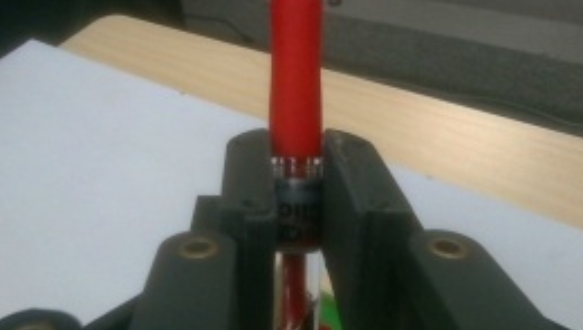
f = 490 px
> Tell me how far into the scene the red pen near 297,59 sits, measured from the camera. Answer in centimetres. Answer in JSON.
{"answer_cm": 8.7}
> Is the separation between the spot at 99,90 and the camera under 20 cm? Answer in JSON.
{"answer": false}
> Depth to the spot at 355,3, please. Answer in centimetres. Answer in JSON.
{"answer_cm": 170.4}
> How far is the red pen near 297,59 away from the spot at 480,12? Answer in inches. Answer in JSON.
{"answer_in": 68.0}
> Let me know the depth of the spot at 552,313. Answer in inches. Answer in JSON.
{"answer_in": 10.0}
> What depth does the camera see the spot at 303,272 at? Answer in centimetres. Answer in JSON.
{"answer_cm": 8.9}
